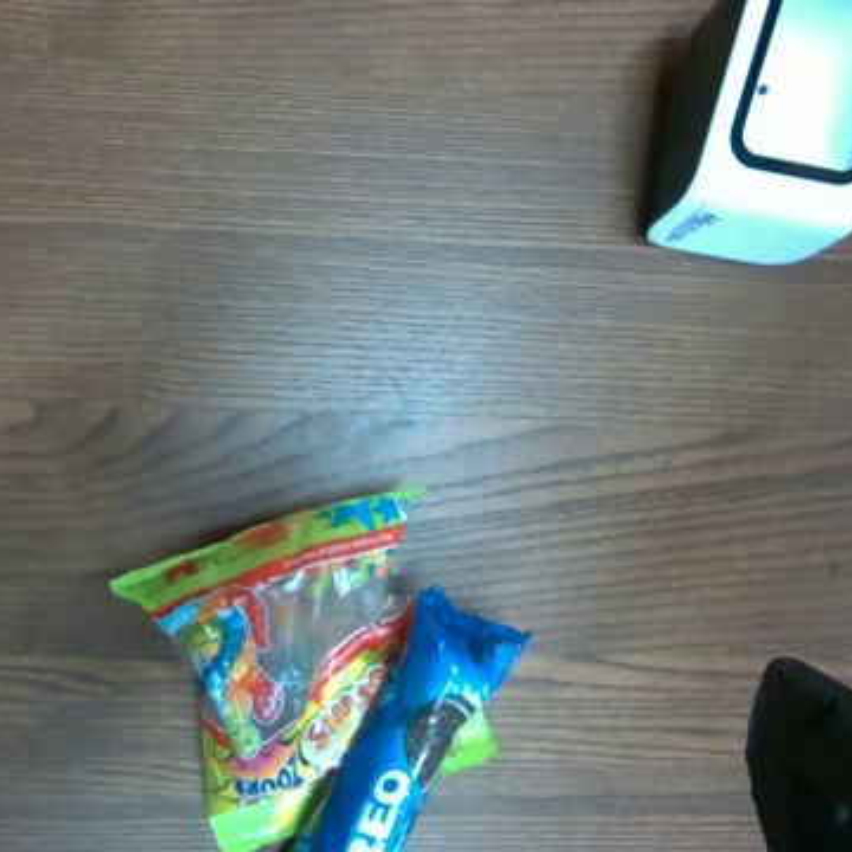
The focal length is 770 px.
[request] Is the gripper to the left of the gummy bag at 275,604 in the image? Reply YES or NO.
[reply] NO.
[request] In the picture from the camera on the wrist, what's the up/down difference between the white barcode scanner at 801,67 and the gripper's direction line?
[reply] 2.7 inches up.
[request] sideways move needed to align with the white barcode scanner at 801,67?
[reply] 8.2 inches to the right.
